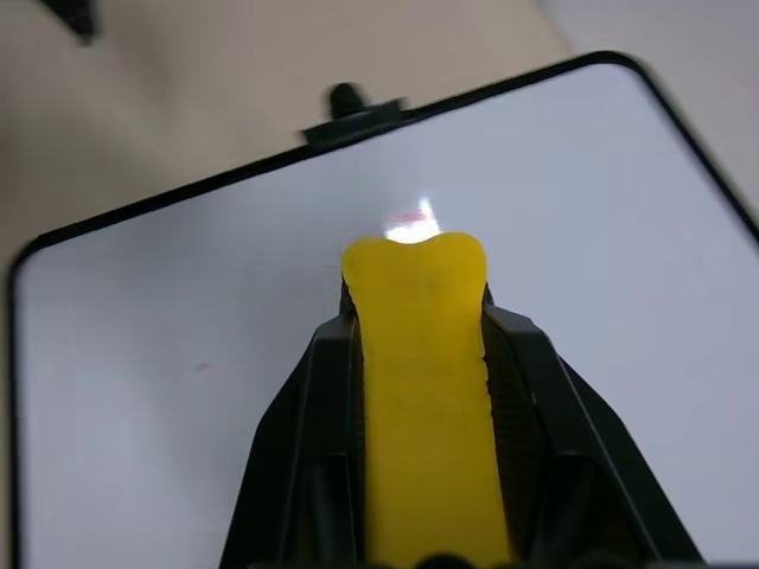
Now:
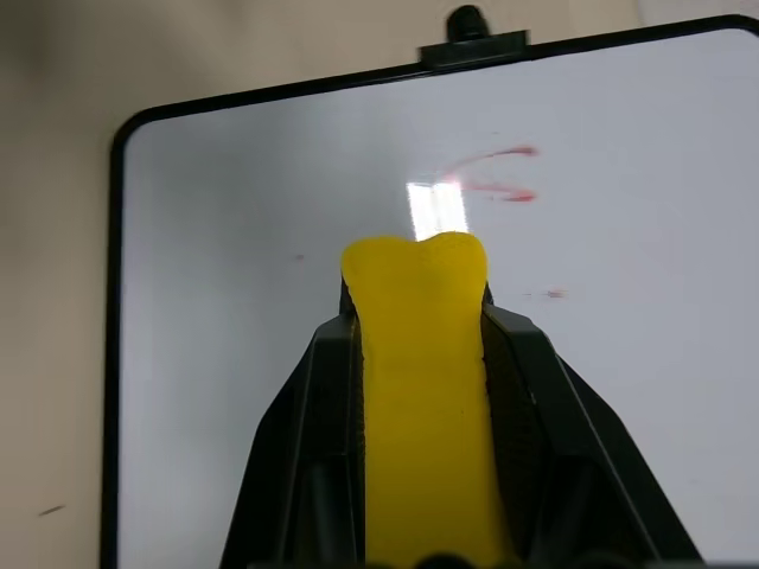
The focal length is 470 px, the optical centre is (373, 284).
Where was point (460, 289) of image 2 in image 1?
moved
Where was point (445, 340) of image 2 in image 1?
moved
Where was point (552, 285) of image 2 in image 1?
hidden
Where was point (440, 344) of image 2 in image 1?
moved
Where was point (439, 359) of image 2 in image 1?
moved
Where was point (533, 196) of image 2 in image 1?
hidden
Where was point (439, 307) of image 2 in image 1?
moved
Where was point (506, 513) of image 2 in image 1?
on the gripper
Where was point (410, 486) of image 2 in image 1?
moved
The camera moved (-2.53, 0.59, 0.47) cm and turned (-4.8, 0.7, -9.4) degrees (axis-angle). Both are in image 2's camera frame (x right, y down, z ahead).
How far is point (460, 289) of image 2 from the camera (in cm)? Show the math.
Same point in image 1: it moved, so can't triangulate
Depth by eye: about 9.6 cm
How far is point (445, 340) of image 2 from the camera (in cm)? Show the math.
Same point in image 1: it moved, so can't triangulate
Depth by eye: about 8.8 cm
